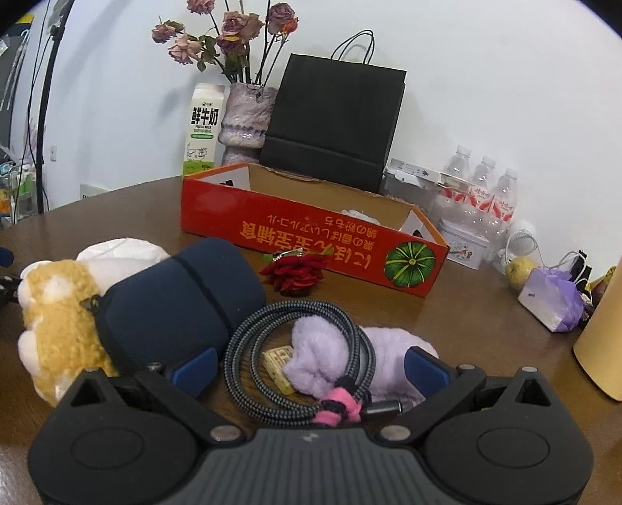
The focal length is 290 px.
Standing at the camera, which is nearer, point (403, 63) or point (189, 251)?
point (189, 251)

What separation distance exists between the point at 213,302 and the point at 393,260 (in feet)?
0.70

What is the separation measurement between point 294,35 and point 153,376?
78.1 centimetres

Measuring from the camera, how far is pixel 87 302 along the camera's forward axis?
124 mm

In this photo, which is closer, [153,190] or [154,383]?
[154,383]

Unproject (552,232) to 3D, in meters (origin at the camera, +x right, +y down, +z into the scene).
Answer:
(0.595, -0.119, 0.521)

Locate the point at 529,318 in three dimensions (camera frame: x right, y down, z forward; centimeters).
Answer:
(35.2, 6.2, 36.7)

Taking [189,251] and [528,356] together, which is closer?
[189,251]

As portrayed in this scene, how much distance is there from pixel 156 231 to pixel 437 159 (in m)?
0.58

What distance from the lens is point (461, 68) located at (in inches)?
17.88

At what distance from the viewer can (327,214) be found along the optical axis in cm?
30.4

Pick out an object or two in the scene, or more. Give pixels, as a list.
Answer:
- coiled cable (299,357)

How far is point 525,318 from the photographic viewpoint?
361 millimetres

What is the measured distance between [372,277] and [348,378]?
0.21 metres

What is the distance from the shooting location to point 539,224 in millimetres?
529

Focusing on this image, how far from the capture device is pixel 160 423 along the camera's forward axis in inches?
2.11

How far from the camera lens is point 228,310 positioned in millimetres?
182

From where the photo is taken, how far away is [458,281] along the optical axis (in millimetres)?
423
